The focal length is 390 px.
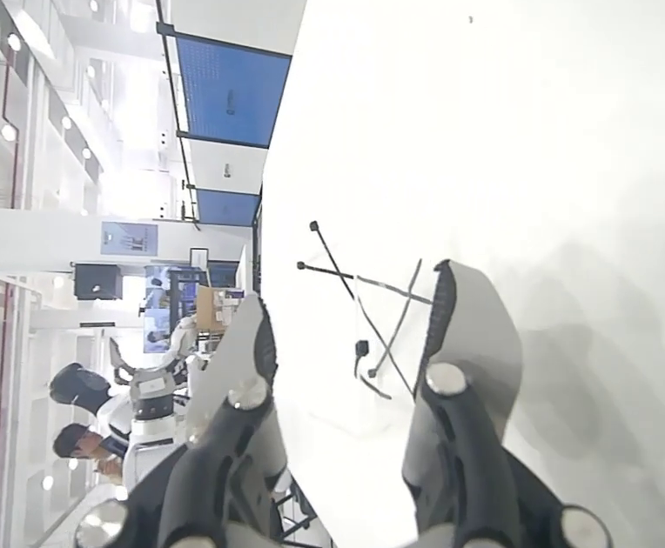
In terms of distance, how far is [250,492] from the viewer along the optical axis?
0.254ft

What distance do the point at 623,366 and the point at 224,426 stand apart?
0.294ft

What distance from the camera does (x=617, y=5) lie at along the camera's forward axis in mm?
90

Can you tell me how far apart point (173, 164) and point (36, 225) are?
199.7 centimetres

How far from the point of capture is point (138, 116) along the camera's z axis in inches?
202.33

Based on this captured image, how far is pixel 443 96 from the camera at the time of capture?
17.2 centimetres

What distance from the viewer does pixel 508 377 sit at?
0.084 metres

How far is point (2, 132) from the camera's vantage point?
4.424m

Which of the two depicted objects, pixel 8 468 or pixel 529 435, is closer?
pixel 529 435

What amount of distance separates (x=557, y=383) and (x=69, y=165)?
594.3 cm

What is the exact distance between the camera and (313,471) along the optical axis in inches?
16.34

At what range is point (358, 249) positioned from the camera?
0.957 ft

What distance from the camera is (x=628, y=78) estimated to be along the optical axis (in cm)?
8.6

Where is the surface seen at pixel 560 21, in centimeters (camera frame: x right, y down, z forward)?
(6.4, -7.1, 10.7)

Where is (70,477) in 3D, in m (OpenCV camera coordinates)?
(-3.164, 2.505, 4.933)

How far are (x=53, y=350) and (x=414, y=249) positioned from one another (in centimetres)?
560.0

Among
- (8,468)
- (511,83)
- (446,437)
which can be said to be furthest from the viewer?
(8,468)

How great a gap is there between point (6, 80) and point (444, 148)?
5723 mm

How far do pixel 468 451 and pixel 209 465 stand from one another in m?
0.049

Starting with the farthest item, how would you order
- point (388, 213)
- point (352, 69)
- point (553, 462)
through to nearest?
1. point (352, 69)
2. point (388, 213)
3. point (553, 462)

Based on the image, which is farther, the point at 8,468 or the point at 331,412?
the point at 8,468

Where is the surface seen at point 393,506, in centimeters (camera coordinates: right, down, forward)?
(3.3, 12.5, 19.8)

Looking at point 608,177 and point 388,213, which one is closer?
point 608,177
